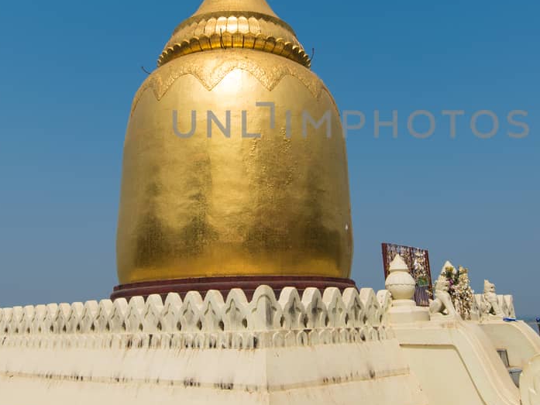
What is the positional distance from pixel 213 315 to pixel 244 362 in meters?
1.22

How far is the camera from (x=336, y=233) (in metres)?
15.9

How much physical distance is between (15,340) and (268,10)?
433 inches

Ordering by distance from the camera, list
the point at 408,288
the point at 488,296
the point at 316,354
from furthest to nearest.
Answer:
the point at 488,296
the point at 408,288
the point at 316,354

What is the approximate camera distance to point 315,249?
50.2 ft

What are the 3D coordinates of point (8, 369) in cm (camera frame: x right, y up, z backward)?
(-588, -372, -1565)

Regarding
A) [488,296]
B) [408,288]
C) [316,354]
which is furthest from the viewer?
[488,296]

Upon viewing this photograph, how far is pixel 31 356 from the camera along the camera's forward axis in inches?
601

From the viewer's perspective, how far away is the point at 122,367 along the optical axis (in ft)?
41.2

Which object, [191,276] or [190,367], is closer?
[190,367]

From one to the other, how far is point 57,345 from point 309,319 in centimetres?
631

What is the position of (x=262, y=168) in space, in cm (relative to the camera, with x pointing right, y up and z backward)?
(-15, 86, -1504)

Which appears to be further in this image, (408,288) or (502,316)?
(502,316)

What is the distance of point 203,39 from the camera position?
670 inches

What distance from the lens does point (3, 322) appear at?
1700 centimetres

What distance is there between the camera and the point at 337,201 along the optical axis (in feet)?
53.1

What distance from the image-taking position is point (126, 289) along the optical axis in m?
16.0

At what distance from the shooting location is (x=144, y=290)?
1527 cm

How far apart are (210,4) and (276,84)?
162 inches

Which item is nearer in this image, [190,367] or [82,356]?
[190,367]

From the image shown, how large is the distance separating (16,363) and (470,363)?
10.3 metres

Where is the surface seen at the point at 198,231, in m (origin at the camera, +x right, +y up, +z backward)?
(-1.60, -0.62, -14.86)

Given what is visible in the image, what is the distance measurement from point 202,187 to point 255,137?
1.74 metres
